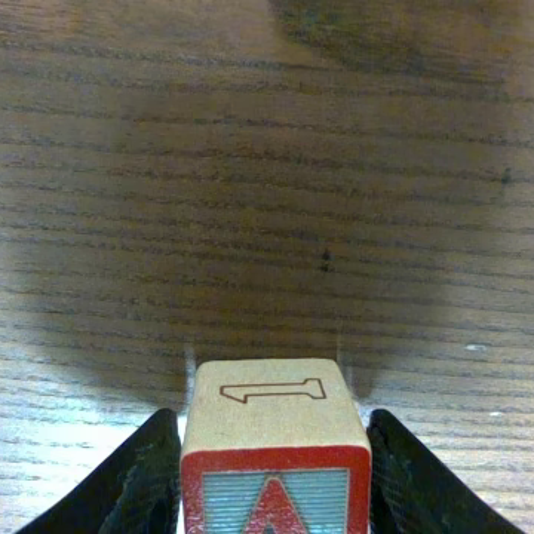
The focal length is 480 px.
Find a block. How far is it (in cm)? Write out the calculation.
Pixel: (275, 451)
Endpoints: (184, 446), (368, 446)
Apparent size = 368 - 184 = 184 px
True size ≈ 2.8 cm
Depth = focal length × true size / apparent size = 480 × 2.8 / 184 = 7.3 cm
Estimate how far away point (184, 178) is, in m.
0.09
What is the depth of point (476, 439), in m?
0.11
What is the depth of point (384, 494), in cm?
7.1
